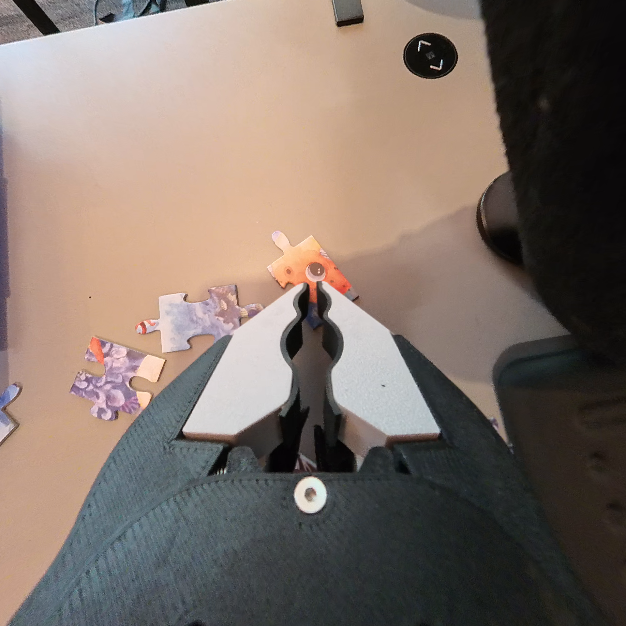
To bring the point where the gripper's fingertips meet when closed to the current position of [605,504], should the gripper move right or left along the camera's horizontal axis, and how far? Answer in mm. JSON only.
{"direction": "right", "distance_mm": 131}

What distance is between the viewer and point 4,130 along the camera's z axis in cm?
17.7

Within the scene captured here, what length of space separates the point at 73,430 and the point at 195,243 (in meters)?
0.127

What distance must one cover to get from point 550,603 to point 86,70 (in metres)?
0.317

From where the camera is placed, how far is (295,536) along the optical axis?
0.044 metres

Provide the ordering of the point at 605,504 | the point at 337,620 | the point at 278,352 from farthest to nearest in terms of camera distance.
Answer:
the point at 605,504, the point at 278,352, the point at 337,620

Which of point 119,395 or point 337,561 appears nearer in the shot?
point 337,561

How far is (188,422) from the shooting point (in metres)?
0.066

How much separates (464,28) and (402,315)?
199 millimetres

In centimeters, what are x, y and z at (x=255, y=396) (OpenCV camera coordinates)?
(-1.6, 2.3, 7.3)

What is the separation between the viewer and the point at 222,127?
172mm

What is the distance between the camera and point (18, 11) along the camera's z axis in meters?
1.128

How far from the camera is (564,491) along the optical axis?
0.122 metres

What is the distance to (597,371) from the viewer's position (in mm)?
127

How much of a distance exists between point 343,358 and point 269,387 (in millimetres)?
25

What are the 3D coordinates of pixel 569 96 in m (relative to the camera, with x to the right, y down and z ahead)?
(0.035, -0.029, 0.035)

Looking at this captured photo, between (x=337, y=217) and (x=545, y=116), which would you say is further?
(x=337, y=217)

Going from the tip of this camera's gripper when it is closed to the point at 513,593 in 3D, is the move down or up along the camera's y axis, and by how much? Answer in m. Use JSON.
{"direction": "down", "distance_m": 0.057}

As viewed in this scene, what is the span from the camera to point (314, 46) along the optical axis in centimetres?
17.8

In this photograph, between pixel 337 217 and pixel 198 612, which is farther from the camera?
pixel 337 217

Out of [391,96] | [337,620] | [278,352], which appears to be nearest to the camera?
[337,620]

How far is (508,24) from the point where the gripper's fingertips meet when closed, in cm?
12.1

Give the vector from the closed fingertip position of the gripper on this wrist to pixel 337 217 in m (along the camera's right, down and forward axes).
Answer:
(0.015, -0.043, 0.009)

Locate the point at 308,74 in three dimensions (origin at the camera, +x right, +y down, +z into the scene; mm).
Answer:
(-3, -159, 175)

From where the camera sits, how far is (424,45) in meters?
0.175

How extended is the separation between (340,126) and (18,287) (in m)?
0.225

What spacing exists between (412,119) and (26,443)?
0.301 metres
